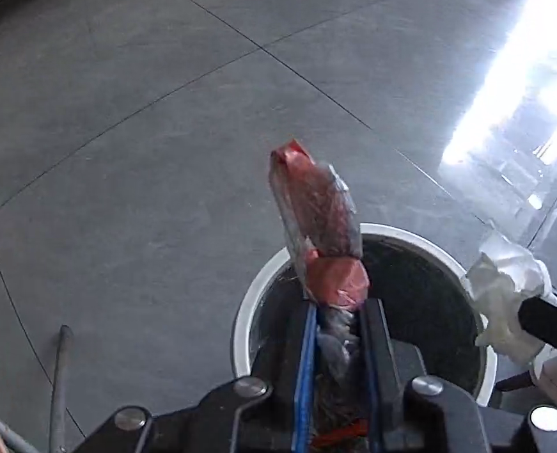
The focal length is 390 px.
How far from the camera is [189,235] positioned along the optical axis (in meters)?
0.654

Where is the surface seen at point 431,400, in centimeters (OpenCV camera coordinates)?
(2.9, 3.5, 6.7)

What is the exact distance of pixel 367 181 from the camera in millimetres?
717

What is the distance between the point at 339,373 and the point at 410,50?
1.045m

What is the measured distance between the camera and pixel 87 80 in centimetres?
85.2

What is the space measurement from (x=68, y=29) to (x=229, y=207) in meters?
0.861

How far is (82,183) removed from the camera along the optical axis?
0.701 metres

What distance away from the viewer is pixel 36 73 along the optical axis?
87.8 cm

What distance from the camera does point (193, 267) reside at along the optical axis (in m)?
0.625

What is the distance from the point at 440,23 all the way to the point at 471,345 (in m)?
1.072

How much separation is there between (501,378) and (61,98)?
3.577 ft

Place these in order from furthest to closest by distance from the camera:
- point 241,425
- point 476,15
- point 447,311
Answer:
point 476,15 > point 447,311 > point 241,425

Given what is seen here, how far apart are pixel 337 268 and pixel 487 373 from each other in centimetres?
27.6

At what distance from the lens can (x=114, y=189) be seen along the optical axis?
2.280 ft

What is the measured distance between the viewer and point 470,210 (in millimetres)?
689

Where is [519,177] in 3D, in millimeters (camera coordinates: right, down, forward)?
(522, -104, 735)

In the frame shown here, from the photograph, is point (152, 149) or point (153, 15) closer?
point (152, 149)

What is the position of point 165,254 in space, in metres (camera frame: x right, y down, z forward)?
(-0.188, 0.047, 0.635)

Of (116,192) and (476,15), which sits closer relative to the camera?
(116,192)

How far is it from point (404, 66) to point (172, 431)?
3.282 feet

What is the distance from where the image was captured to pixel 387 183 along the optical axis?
0.714 metres

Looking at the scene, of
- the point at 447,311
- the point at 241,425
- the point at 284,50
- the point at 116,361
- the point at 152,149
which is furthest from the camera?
the point at 284,50

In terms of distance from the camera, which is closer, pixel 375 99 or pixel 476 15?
pixel 375 99
